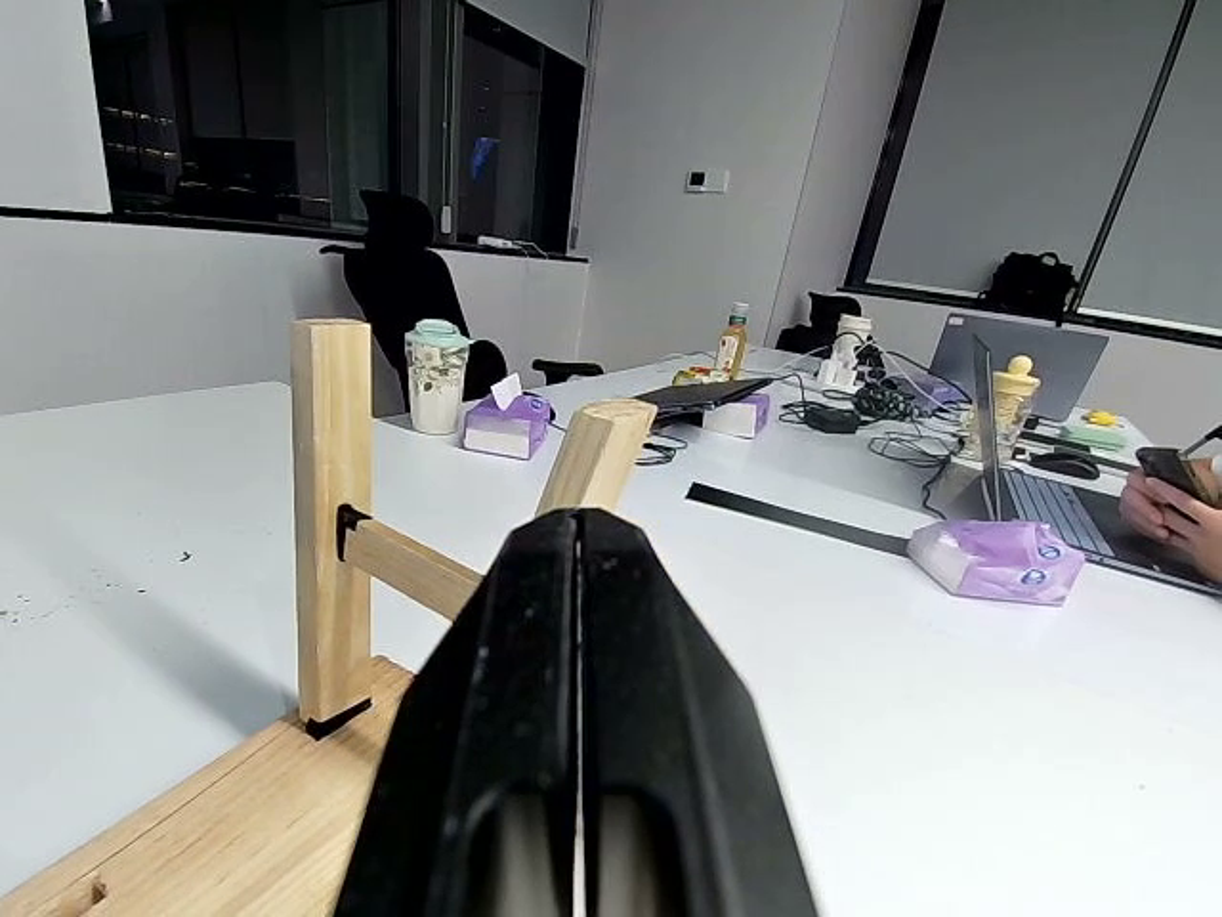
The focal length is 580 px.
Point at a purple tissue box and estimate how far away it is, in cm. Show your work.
Location: (516, 430)
Endpoints: (467, 419), (546, 430)
Span in the image = √((546 − 467)² + (430 − 419)²) = 80 px
Actual span ≈ 10.4 cm
Distance from the camera = focal length × actual span ÷ span in the image = 580 × 10.4 ÷ 80 = 75.4 cm
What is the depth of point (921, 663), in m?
0.459
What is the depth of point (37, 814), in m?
0.270
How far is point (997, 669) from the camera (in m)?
0.464
